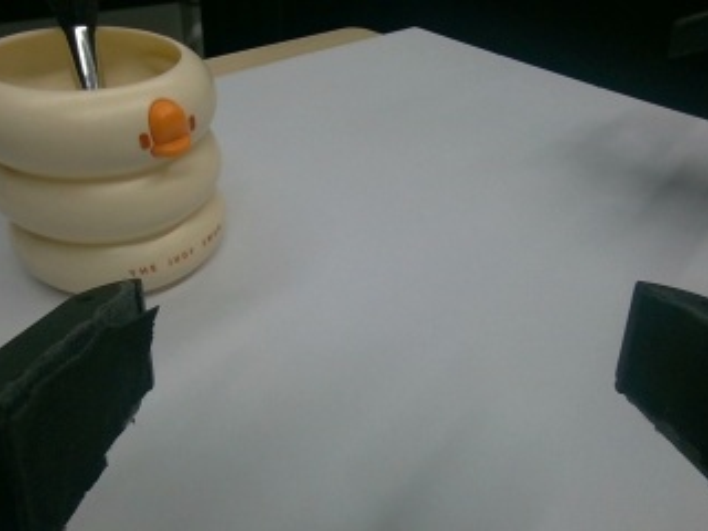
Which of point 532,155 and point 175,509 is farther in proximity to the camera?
point 532,155

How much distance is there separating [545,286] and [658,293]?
20.3cm

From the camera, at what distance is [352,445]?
7.58 inches

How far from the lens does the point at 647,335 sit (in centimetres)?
8.4

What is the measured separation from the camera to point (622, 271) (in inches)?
11.71

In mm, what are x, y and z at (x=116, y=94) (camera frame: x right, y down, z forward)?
(-89, -64, 176)

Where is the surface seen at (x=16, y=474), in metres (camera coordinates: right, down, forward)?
(-0.039, 0.024, 0.054)

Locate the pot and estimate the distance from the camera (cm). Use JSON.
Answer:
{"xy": [91, 155], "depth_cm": 17.8}

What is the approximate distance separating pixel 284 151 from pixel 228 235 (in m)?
0.105

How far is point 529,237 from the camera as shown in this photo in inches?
12.25

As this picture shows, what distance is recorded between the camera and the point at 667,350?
0.080 metres

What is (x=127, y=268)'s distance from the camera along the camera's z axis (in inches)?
8.49

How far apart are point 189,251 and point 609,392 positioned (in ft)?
0.692

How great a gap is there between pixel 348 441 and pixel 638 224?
26.5 centimetres

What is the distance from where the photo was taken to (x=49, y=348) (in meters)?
0.061

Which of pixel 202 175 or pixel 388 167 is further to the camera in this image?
pixel 388 167

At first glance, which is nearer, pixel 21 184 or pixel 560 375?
pixel 21 184

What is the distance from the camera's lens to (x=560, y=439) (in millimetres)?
206
